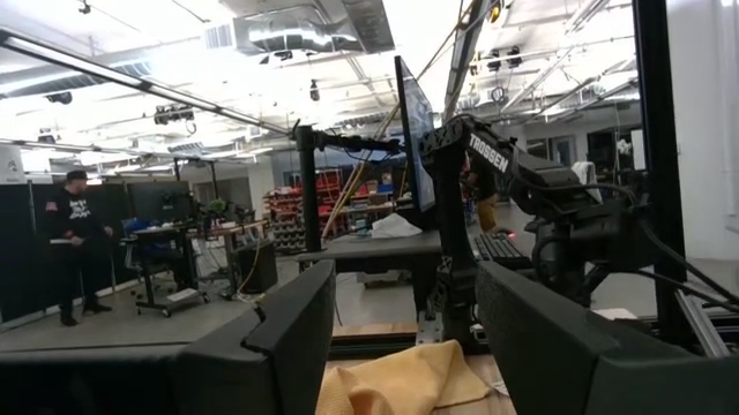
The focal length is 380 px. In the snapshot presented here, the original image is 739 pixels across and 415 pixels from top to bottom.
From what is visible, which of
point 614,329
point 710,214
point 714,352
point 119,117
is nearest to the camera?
point 614,329

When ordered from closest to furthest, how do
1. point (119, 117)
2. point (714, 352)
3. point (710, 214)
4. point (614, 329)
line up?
point (614, 329), point (714, 352), point (710, 214), point (119, 117)

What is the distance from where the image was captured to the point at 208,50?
345.4 centimetres

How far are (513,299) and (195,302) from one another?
4.31 meters

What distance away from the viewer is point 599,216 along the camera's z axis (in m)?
0.41

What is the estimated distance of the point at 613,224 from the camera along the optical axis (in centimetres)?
39.5

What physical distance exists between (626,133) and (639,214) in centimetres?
506.2

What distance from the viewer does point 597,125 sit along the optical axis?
15.159 feet

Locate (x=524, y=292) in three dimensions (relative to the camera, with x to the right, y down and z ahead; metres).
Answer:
(0.033, 0.018, 0.082)

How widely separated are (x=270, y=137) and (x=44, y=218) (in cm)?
263.6

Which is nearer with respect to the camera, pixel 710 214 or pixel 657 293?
pixel 657 293

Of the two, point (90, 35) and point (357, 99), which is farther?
point (357, 99)

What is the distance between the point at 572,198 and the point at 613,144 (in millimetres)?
4990

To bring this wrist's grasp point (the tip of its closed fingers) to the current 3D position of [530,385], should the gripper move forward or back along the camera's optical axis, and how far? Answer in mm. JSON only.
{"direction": "back", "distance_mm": 34}

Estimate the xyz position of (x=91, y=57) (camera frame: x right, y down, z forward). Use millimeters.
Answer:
(-2675, -1468, 3520)

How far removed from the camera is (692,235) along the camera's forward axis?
3143mm

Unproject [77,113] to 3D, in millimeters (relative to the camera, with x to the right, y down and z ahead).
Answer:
(-3647, -1208, 4573)

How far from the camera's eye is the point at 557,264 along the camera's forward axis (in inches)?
17.54

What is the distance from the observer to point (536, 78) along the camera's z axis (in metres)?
4.71

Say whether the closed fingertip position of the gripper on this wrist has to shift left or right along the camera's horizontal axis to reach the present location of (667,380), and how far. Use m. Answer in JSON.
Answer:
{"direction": "right", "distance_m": 0.026}

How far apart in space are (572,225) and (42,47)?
14.395 feet

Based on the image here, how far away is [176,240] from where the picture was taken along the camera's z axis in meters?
3.88

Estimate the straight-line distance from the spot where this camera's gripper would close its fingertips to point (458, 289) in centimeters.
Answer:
57.8

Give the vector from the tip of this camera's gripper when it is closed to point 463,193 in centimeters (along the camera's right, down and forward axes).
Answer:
(15.7, -5.2, 58.0)

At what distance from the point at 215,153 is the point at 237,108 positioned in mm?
701

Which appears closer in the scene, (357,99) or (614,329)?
(614,329)

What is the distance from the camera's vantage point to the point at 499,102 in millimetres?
4838
